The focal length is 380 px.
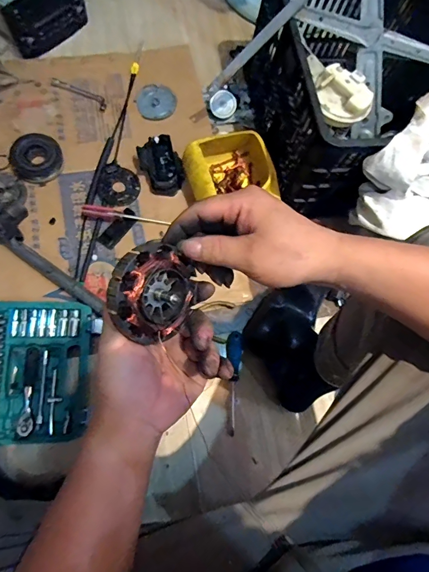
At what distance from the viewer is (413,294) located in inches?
11.39

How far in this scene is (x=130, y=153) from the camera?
2.905 ft

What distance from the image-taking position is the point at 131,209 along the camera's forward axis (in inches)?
32.89

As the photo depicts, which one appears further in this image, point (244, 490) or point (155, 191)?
point (155, 191)

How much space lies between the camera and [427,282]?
11.24 inches

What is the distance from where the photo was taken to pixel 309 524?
14.42 inches

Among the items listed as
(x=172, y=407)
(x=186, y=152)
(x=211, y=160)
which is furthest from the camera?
(x=211, y=160)

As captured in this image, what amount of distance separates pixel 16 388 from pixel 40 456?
0.130 metres

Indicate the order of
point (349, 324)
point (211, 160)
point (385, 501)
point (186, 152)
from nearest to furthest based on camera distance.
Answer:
1. point (385, 501)
2. point (349, 324)
3. point (186, 152)
4. point (211, 160)

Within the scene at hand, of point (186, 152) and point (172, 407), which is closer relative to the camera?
point (172, 407)

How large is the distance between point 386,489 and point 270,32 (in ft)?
2.562

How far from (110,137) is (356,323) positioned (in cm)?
71.8

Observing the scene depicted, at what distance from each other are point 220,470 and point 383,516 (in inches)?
15.79

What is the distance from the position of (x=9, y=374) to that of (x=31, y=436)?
0.121 metres

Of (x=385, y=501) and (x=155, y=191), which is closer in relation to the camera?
(x=385, y=501)

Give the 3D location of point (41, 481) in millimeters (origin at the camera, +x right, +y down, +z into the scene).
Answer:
(-306, 346, 668)

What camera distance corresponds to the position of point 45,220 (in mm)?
820

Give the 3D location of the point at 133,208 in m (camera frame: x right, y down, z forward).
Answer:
(-0.179, -0.172, 0.838)

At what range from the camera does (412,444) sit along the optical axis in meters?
0.372

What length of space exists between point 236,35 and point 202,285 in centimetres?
103.9

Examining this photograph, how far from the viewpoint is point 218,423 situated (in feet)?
2.444

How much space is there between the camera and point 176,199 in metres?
0.857

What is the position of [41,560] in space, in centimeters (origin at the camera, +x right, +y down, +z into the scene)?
(-11.7, 18.6, 25.5)
